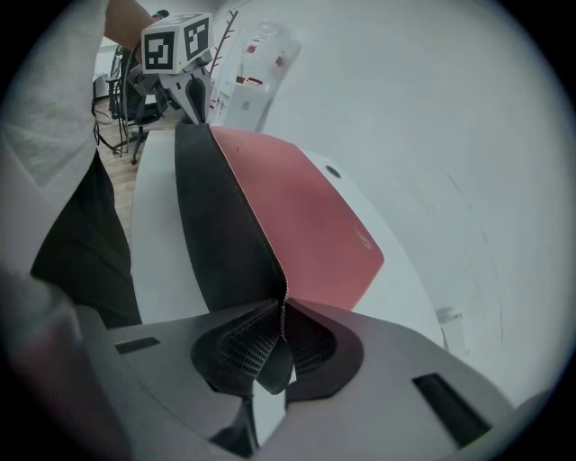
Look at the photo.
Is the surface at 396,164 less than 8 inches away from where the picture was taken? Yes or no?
No

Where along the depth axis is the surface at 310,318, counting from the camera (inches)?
2.8

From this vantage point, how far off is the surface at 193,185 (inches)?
5.5

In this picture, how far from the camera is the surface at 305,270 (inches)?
5.9

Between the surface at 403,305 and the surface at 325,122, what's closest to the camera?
surface at 403,305

